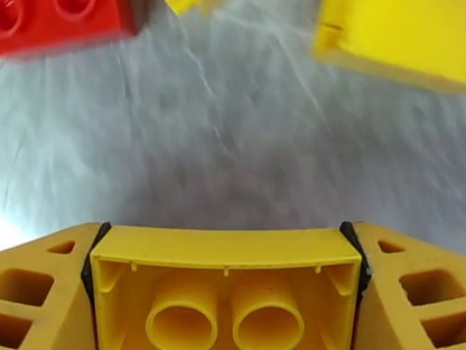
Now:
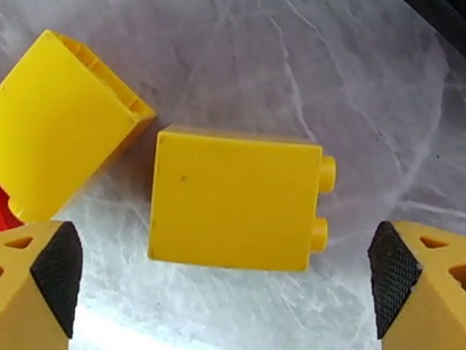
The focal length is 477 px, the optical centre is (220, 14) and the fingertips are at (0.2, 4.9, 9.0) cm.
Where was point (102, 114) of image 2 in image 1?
out of view
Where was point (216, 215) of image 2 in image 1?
[430, 1]
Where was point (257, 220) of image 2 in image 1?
out of view
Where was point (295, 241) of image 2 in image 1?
out of view
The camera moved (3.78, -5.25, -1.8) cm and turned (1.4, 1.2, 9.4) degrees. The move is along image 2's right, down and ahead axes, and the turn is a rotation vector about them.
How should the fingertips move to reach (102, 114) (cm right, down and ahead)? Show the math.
Same point in image 1: out of view, so can't triangulate
Estimated depth ≈ 10.5 cm
Right of the camera = (x - centre x) × depth / focal length = (102 - 220) × 10.5 / 477 = -2.6 cm
Down from the camera = (y - centre y) × depth / focal length = (114 - 14) × 10.5 / 477 = 2.2 cm
Offset = (right, down, depth) - fingertips = (-2.6, 2.2, 10.5) - (0.2, 4.9, 9.0) = (-2.8, -2.7, 1.5) cm
Between the fingers? no
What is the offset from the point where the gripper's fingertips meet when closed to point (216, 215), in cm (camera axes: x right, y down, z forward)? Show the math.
Same point in image 1: (430, 1)
Lens distortion: small
Corrected for the turn = (430, 1) rotated by (-1.4, -1.2, -9.4) degrees = (414, -20)
Parallax in y = -20 - 215 = -235 px
Pixels from centre = -20 - 14 = -34 px
Depth = (focal length × move down - pixels from centre × move ahead) / parallax = (477 × (-5.25) - (-34) × (-1.8)) / (-235) = (-2504.25 - 61.2) / (-235) = -2565.45 / (-235) = 10.9 cm
Right of the camera ≈ -0.1 cm
Down from the camera ≈ 4.9 cm
Offset = (right, down, depth) - fingertips = (-0.1, 4.9, 10.9) - (0.2, 4.9, 9.0) = (-0.3, 0.0, 1.9) cm
Between the fingers? no
